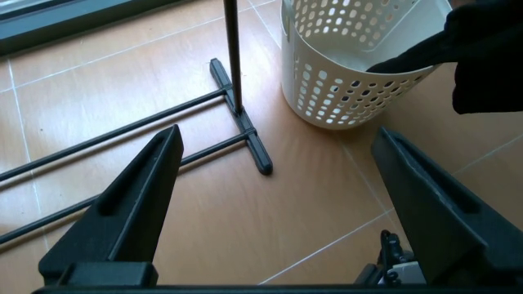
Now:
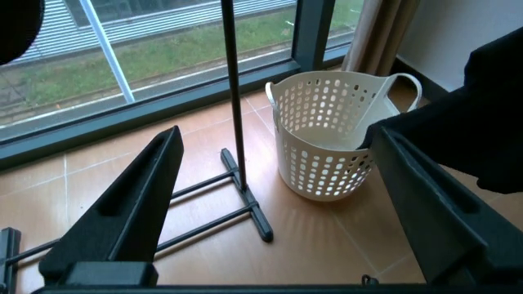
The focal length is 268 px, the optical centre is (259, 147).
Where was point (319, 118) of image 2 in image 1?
[339, 21]
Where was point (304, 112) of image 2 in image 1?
[320, 12]
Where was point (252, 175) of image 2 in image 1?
[248, 93]
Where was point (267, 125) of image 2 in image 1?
[269, 28]
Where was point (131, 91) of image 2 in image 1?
out of view
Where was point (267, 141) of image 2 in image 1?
[268, 50]
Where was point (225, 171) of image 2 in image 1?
[215, 88]
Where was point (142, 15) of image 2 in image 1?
out of view
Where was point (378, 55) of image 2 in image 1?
out of view
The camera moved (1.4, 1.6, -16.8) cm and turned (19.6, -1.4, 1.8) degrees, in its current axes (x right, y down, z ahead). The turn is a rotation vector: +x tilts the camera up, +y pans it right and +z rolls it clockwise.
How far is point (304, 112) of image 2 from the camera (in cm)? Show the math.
In image 1: (320, 12)
Lens distortion: small
Corrected for the turn = (320, 12) rotated by (-19.6, 1.4, -1.8) degrees = (318, 111)
Shift in x = 318 - 304 = 14 px
Pixels from centre = 318 - 259 = 59 px
Depth = (focal length · move right - pixels from centre · move ahead) / shift = (268 · 1.4 - 59 · (-16.8)) / 14 = (375.2 - (-991.2)) / 14 = 1366.4 / 14 = 97.6 cm
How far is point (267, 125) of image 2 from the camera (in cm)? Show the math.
In image 1: (269, 28)
Lens distortion: small
Corrected for the turn = (269, 28) rotated by (-19.6, 1.4, -1.8) degrees = (272, 126)
Shift in x = 272 - 267 = 5 px, too small to triangulate
Estimated depth ≈ 111.3 cm
